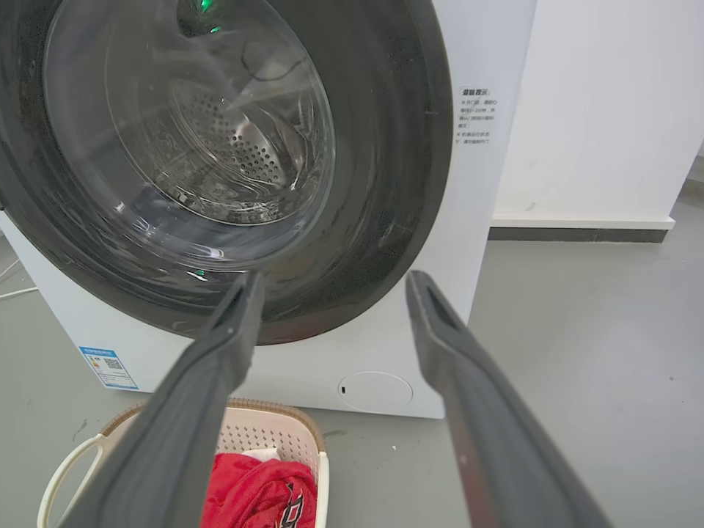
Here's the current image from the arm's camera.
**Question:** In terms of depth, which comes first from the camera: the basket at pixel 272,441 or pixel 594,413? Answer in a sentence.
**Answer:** The basket at pixel 272,441 is closer to the camera.

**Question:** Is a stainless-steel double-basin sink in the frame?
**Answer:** No

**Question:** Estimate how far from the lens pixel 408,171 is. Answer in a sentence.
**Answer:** Its depth is about 31.3 centimetres.

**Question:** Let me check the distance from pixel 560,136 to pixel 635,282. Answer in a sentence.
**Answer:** I get 39.5 centimetres.

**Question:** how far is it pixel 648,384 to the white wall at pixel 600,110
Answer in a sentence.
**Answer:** The distance is about 60.0 centimetres.

